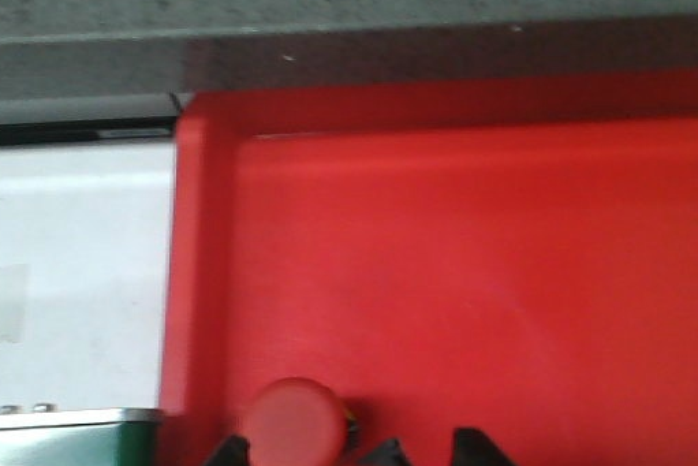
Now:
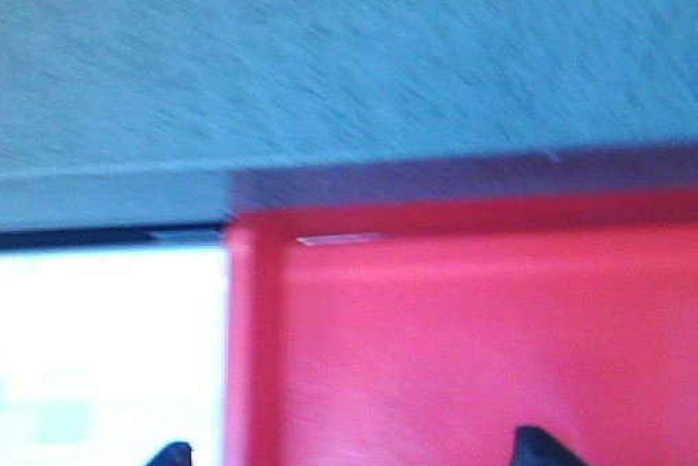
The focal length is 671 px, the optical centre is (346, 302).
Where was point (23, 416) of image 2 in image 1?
out of view
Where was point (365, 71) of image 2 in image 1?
out of view
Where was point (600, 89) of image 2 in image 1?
out of view
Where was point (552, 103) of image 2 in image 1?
out of view
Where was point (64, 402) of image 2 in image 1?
[0, 295]
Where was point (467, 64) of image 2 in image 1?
out of view
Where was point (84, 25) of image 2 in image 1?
out of view
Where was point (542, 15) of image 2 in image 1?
out of view
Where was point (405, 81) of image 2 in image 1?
out of view
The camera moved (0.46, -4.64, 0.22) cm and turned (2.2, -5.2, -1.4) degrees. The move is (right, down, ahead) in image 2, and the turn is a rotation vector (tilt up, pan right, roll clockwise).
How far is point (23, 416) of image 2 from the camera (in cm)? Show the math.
Same point in image 1: out of view, so can't triangulate
Depth ≈ 35.4 cm
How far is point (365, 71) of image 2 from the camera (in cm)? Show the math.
Same point in image 1: out of view, so can't triangulate
Depth ≈ 28.3 cm
